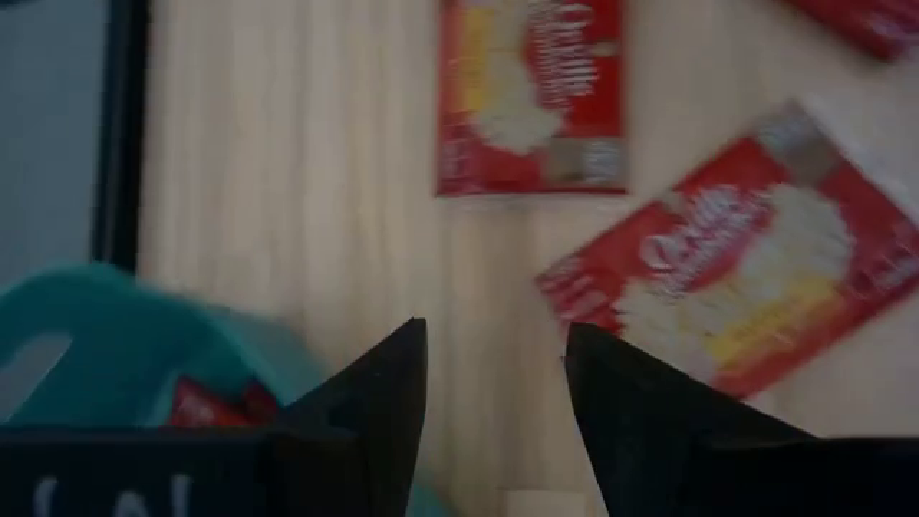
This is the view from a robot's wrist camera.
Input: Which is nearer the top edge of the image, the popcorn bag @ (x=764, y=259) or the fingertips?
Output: The popcorn bag @ (x=764, y=259) is nearer the top of the image than the fingertips.
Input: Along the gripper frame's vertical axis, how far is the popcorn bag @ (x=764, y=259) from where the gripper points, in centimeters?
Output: You'd move 2.0 cm down.
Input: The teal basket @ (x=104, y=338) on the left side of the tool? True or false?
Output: true
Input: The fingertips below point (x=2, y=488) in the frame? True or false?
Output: False.
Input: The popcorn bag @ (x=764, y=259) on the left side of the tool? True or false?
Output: false
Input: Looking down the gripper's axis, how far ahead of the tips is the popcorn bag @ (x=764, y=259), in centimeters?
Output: Still 11.8 cm.
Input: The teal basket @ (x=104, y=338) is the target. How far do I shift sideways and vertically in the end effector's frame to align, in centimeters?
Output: It's 18.5 cm left and 5.5 cm down.
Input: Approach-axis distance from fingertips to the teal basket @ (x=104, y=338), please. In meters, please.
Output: Close to 0.100 m.
